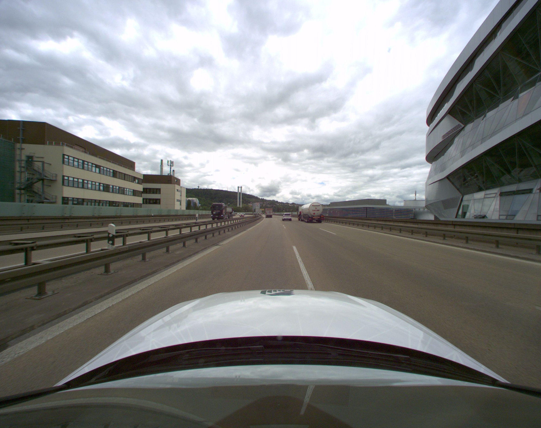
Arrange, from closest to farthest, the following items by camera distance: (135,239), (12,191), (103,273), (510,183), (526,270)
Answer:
(103,273) → (526,270) → (135,239) → (510,183) → (12,191)

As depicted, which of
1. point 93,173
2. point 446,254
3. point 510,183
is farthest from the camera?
point 93,173

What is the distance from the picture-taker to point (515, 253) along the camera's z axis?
283 inches

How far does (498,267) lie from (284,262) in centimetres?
592

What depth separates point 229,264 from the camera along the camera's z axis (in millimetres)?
6284

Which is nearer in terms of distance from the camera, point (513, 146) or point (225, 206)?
point (513, 146)

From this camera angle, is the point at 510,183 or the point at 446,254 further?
the point at 510,183

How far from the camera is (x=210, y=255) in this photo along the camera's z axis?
756 cm

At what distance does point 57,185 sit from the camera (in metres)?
40.2

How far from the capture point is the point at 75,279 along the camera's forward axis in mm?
4435

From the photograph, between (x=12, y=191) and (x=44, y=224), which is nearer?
(x=44, y=224)

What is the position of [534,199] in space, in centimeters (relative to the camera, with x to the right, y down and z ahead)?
(3396, -165, 2643)

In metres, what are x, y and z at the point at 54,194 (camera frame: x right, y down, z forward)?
(-43.59, -3.64, 40.16)

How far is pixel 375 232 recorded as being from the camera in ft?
52.2

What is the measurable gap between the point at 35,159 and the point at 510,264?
6460 centimetres

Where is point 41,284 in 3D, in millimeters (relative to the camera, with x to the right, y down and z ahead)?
(-4153, 1256, 3615)

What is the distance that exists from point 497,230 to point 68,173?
62.1 m

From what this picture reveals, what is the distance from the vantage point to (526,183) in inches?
1114

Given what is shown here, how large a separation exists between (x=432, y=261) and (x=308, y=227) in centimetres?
1564

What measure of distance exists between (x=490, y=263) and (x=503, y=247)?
3.53 metres

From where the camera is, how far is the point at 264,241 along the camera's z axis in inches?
437

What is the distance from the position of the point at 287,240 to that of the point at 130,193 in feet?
233

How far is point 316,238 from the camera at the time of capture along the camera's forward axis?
500 inches
